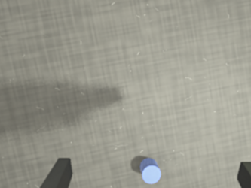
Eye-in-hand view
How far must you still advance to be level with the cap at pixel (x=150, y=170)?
About 3.0in.
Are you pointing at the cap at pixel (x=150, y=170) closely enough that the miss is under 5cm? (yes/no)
No.
